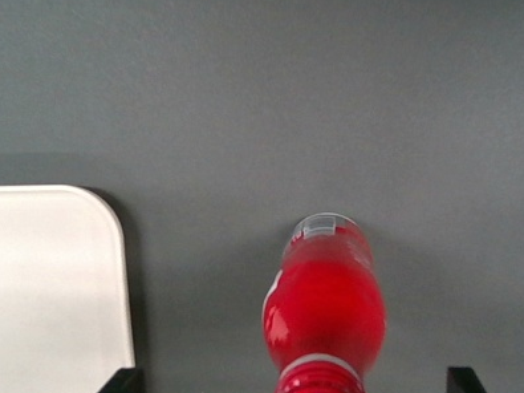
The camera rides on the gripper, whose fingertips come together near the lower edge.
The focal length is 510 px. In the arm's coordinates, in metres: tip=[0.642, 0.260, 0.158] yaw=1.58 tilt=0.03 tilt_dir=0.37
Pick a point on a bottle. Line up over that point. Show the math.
Bottle: pixel (324, 335)
Going straight down, the gripper lands at: (290, 376)
Offset right in the picture ~ 0.011 m
Offset up in the picture ~ 0.001 m
Picture right, in the arm's axes = (cos(yaw), sin(yaw)) = (cos(1.58), sin(1.58)) = (-0.009, 1.000)
Picture up, in the arm's axes = (-sin(yaw), cos(yaw)) = (-1.000, -0.009)
Move = offset right * picture right + offset up * picture up = 0.011 * (-0.009, 1.000) + 0.001 * (-1.000, -0.009) = (-0.001, 0.011) m
Goal = tip + move = (0.642, 0.260) + (-0.001, 0.011) = (0.641, 0.271) m
Distance to move = sqrt((-0.001)**2 + 0.011**2) = 0.011 m
Lined up before the move (within 0.02 m)? 0.011 < 0.02, so yes
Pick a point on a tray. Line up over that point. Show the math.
Tray: pixel (7, 335)
Going straight down, the gripper lands at: (290, 376)
Offset right in the picture ~ -0.187 m
Offset up in the picture ~ -0.050 m (measured parallel to the ground, though from here the point appears above the landing spot)
Picture right, in the arm's axes = (cos(yaw), sin(yaw)) = (cos(1.58), sin(1.58)) = (-0.009, 1.000)
Picture up, in the arm's axes = (-sin(yaw), cos(yaw)) = (-1.000, -0.009)
Move = offset right * picture right + offset up * picture up = -0.187 * (-0.009, 1.000) + (-0.050) * (-1.000, -0.009) = (0.052, -0.187) m
Goal = tip + move = (0.642, 0.260) + (0.052, -0.187) = (0.694, 0.073) m
Distance to move = sqrt(0.052**2 + (-0.187)**2) = 0.194 m
Lined up before the move (within 0.02 m)? 0.194 >= 0.02, so no
